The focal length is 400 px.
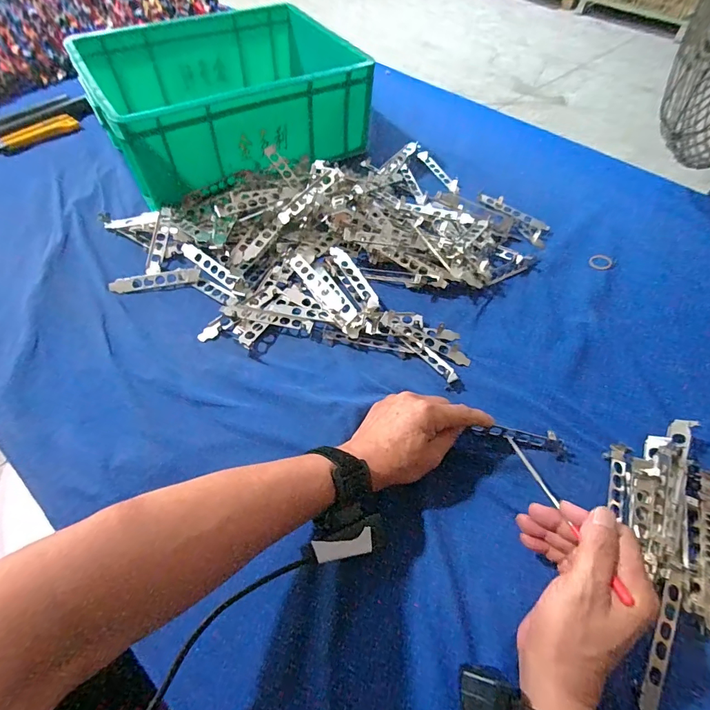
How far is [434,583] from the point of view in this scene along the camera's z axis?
0.346m

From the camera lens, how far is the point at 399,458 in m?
0.353

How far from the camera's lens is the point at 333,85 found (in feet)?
2.084

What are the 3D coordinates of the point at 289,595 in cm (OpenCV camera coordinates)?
(-5.7, 20.7, 33.6)

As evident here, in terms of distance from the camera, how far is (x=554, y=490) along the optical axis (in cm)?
39.2

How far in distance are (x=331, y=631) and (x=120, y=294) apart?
47.8 centimetres

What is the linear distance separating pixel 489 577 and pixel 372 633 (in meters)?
0.112

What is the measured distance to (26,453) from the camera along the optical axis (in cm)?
40.1

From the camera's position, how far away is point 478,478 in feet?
1.305

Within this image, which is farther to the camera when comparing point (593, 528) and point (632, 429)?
point (632, 429)

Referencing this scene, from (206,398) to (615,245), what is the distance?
0.638 metres

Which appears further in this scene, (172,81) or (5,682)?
(172,81)

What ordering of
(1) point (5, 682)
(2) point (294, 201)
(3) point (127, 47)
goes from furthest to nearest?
(3) point (127, 47) → (2) point (294, 201) → (1) point (5, 682)

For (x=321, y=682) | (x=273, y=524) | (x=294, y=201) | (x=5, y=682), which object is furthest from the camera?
(x=294, y=201)

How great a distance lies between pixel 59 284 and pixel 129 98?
0.427 metres

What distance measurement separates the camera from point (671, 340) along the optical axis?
522 mm

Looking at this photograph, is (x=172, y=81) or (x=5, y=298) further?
(x=172, y=81)

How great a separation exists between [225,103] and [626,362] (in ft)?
2.087

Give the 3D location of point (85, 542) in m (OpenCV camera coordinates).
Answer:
(-0.129, 0.090, 0.187)

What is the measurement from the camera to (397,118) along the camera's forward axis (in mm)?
813

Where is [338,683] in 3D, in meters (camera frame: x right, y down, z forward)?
(-0.013, 0.267, 0.316)

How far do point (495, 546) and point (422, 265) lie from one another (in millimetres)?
354

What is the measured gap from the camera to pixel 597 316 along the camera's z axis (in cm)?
53.4
